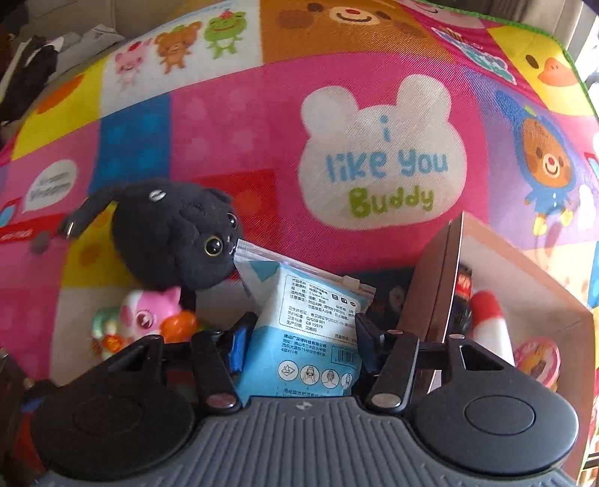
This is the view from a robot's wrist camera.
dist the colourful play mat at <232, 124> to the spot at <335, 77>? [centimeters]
10.2 centimeters.
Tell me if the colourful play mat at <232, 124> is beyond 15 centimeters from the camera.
Yes.
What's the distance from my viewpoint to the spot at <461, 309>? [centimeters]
18.4 centimeters.
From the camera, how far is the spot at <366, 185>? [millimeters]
230 millimeters.
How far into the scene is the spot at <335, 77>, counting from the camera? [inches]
8.3 inches.
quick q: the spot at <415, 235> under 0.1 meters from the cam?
No.
